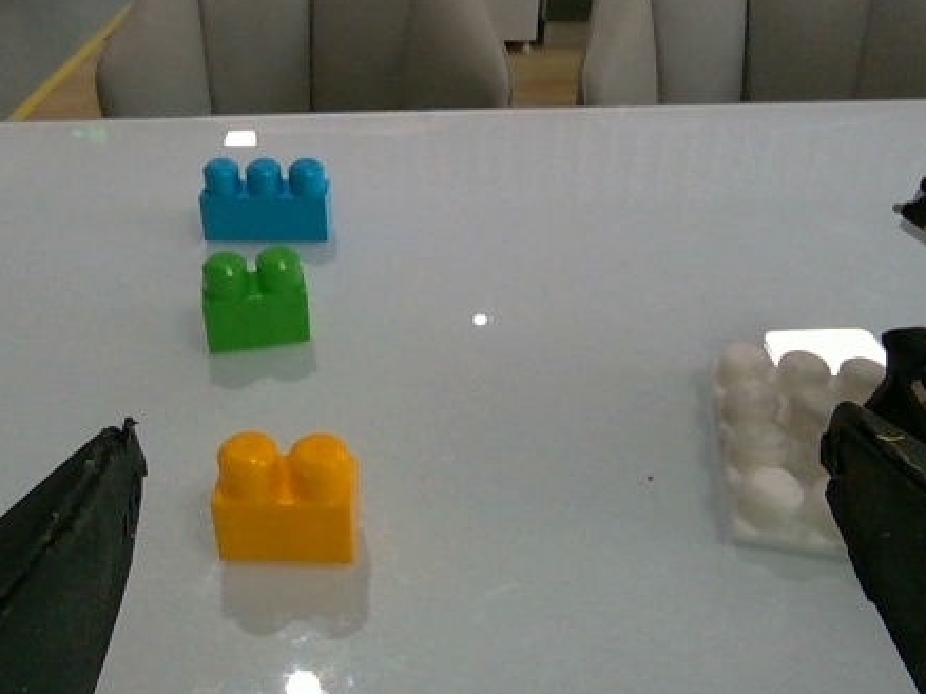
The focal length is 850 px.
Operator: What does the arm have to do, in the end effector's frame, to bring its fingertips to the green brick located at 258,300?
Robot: You'd move 3.3 inches to the left, 8.7 inches down and 13.7 inches forward.
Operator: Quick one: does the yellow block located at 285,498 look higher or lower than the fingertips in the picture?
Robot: In the picture, the yellow block located at 285,498 appears lower than the fingertips.
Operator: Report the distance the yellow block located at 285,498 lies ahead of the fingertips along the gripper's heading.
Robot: Approximately 7.3 inches.
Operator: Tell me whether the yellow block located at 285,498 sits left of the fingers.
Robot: Yes
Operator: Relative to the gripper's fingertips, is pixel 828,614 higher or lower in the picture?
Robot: In the picture, pixel 828,614 appears lower than the gripper's fingertips.
